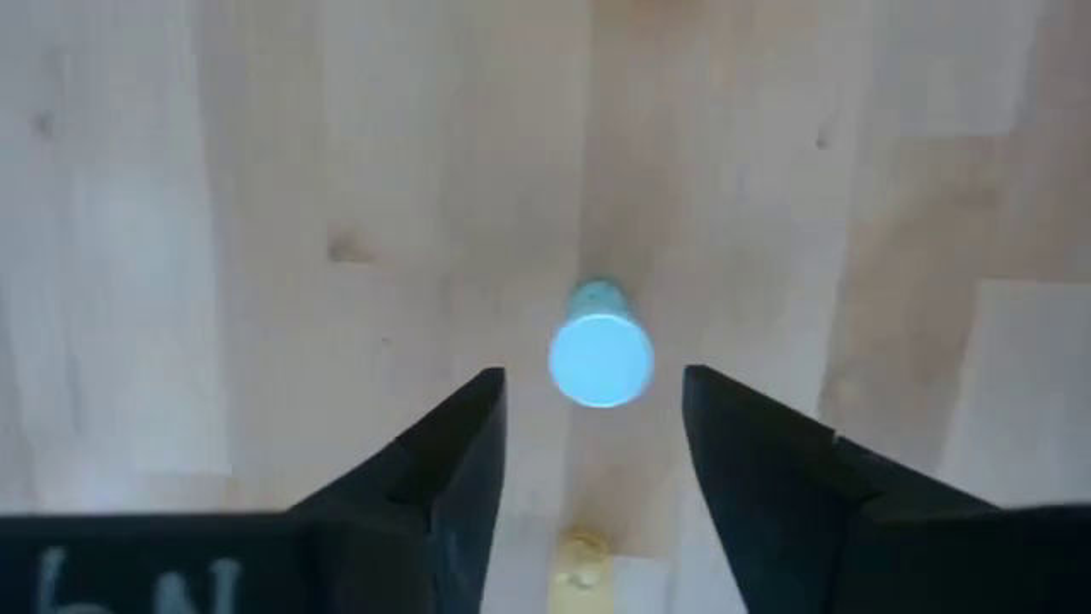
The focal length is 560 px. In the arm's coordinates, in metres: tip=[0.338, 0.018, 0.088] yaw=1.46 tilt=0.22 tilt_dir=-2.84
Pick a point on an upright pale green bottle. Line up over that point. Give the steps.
Upright pale green bottle: at (600, 355)
Spot straight below the gripper: (594, 354)
Gap right in the picture ≈ 0.002 m
Gap up in the picture ≈ -0.001 m
Picture right, in the arm's axes = (cos(yaw), sin(yaw)) = (cos(1.46), sin(1.46)) = (0.111, 0.994)
Picture up, in the arm's axes = (-sin(yaw), cos(yaw)) = (-0.994, 0.111)
Move = gap right × picture right + gap up × picture up = 0.002 × (0.111, 0.994) + (-0.001) × (-0.994, 0.111) = (0.001, 0.002) m
New position = tip + move = (0.338, 0.018) + (0.001, 0.002) = (0.339, 0.020) m
Length of the move = √(0.001² + 0.002²) = 0.002 m
Lined up before the move (within 0.02 m)? 0.002 < 0.02, so yes
